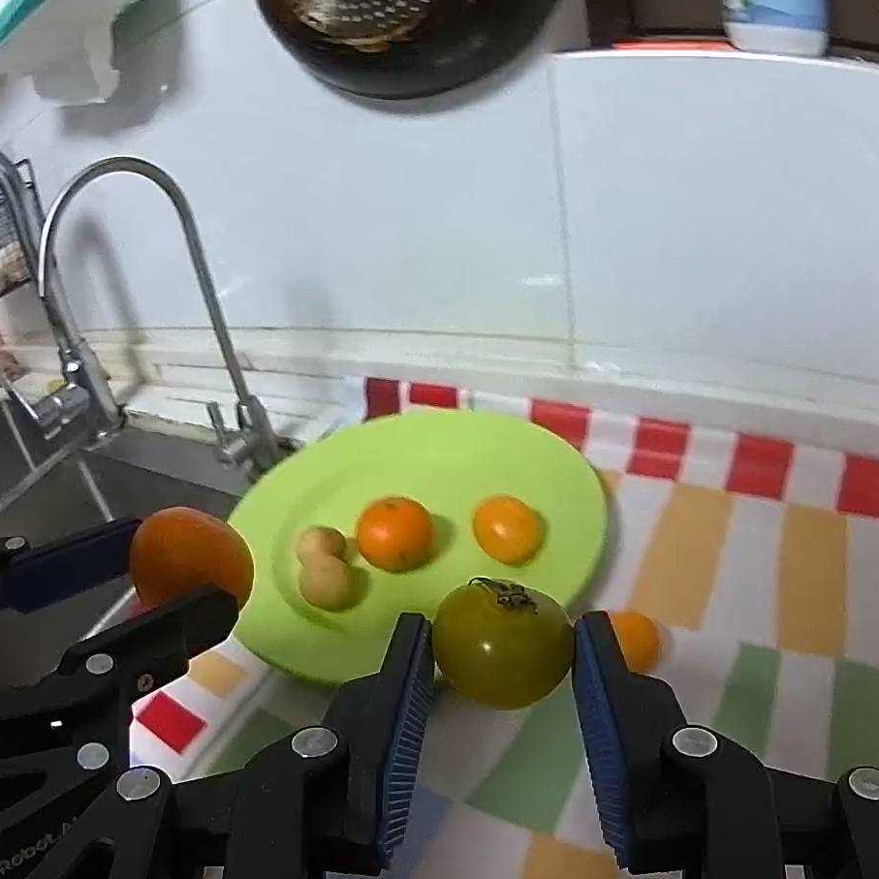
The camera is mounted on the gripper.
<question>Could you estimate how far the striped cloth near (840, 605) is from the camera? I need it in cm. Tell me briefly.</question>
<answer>The depth of the striped cloth near (840, 605) is 25.6 cm.</answer>
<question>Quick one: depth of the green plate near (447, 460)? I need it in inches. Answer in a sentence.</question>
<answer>Along the camera's viewing axis, the green plate near (447, 460) is 14.8 in out.</answer>
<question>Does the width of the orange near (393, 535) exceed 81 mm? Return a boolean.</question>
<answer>false</answer>
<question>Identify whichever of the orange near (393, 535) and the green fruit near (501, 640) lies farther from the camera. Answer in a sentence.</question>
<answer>Between the orange near (393, 535) and the green fruit near (501, 640), the greater distance from the camera belongs to the orange.</answer>
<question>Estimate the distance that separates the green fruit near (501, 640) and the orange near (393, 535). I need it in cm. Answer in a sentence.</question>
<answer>The direct distance between the green fruit near (501, 640) and the orange near (393, 535) works out to 18.6 cm.</answer>
